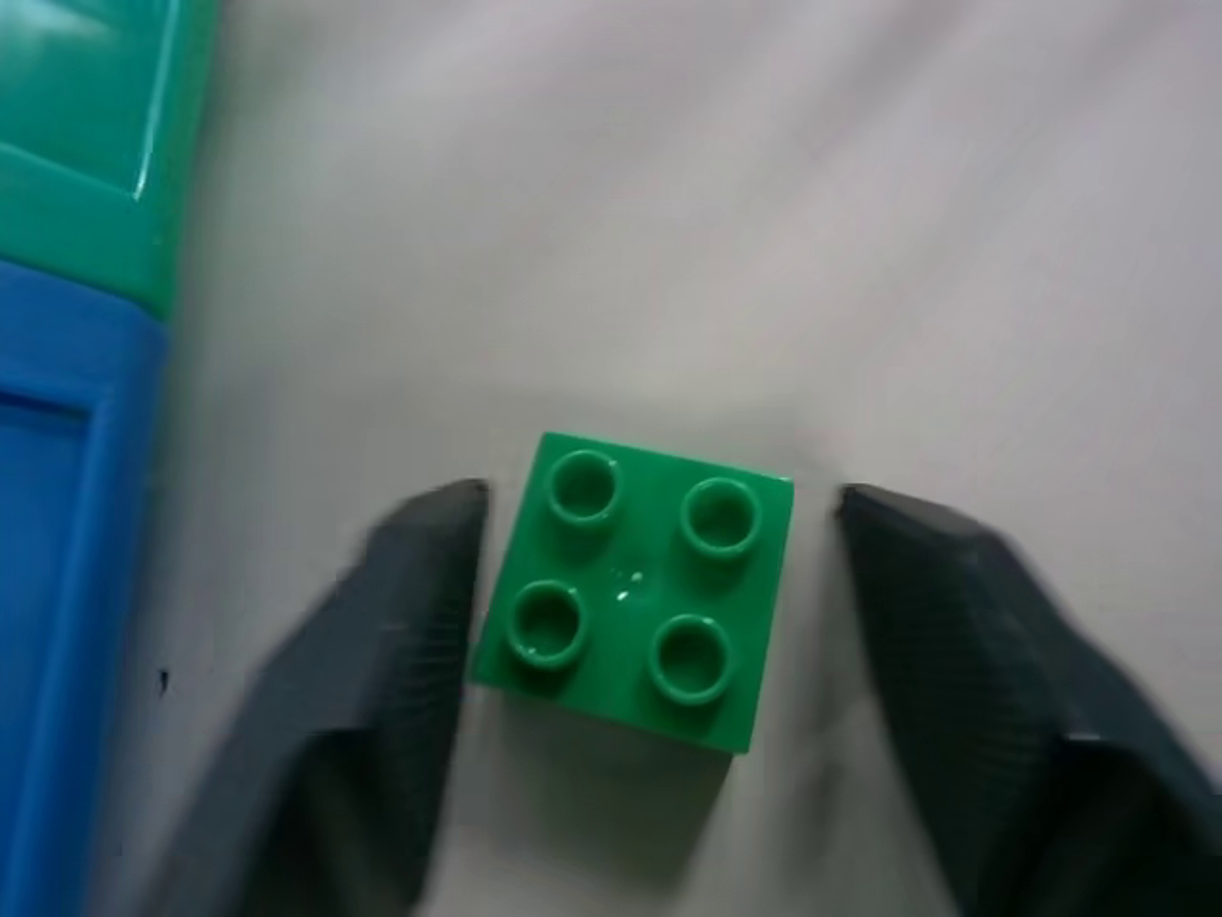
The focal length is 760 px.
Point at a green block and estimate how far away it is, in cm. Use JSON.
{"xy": [638, 591], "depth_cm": 8.9}
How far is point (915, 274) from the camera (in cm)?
11.7
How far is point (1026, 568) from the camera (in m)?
0.075
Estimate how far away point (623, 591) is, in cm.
8.9
